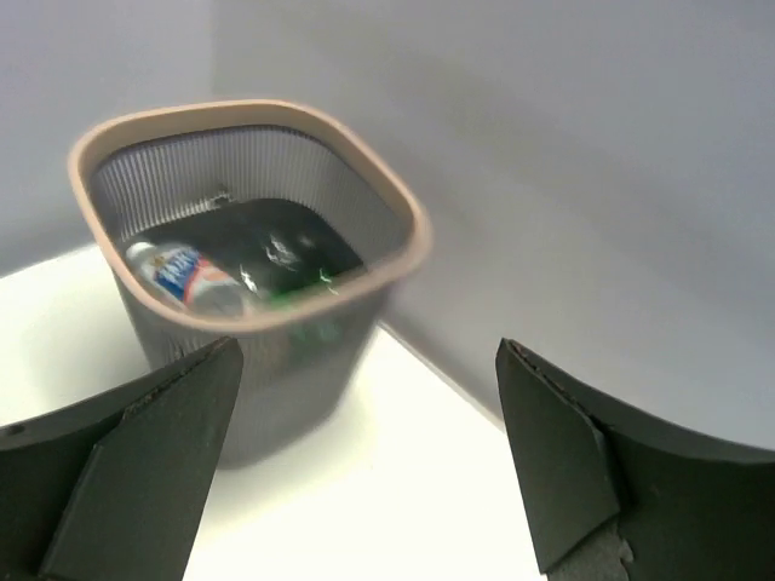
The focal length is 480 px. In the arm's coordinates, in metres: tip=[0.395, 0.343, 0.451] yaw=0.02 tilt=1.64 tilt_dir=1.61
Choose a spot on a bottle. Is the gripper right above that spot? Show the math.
Bottle: pixel (173, 269)
Going straight down, the gripper lands: below the image
Offset right in the image ≈ -0.145 m
Offset up in the image ≈ 0.229 m
Image right, in the arm's axes = (cos(yaw), sin(yaw)) = (cos(0.02), sin(0.02)) = (1.000, 0.020)
Image up, in the arm's axes = (-sin(yaw), cos(yaw)) = (-0.020, 1.000)
Move = offset right × image right + offset up × image up = -0.145 × (1.000, 0.020) + 0.229 × (-0.020, 1.000) = (-0.150, 0.226) m
New position = tip + move = (0.395, 0.343) + (-0.150, 0.226) = (0.245, 0.569) m
Length of the move = √((-0.150)² + 0.226²) = 0.271 m
Lined up (within 0.02 m)? 0.271 ≥ 0.02, so no
